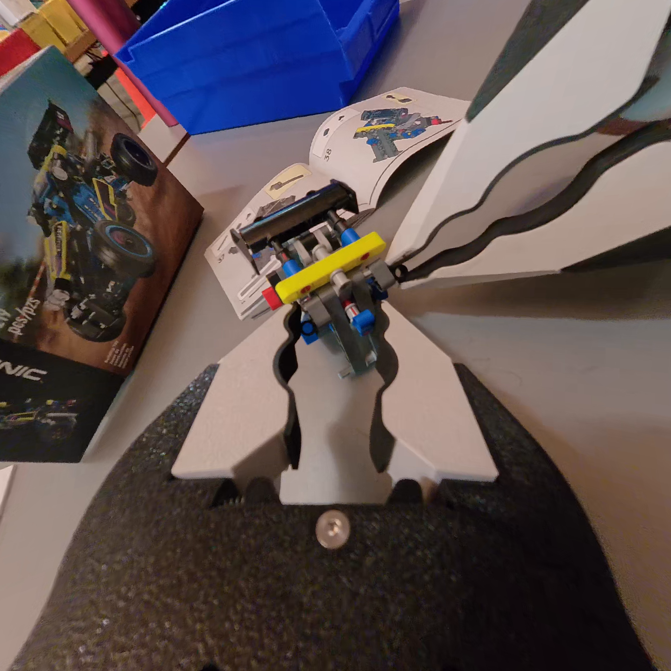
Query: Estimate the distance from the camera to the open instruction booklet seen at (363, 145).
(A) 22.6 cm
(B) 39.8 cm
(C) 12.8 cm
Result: A
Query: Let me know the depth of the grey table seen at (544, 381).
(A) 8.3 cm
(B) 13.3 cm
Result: B
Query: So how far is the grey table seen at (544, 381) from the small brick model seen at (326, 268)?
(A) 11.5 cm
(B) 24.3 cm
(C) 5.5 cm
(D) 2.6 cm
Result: A
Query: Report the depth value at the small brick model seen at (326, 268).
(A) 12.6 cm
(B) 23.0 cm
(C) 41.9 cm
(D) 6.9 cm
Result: A
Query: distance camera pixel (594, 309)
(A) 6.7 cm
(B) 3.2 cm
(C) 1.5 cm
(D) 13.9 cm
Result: D
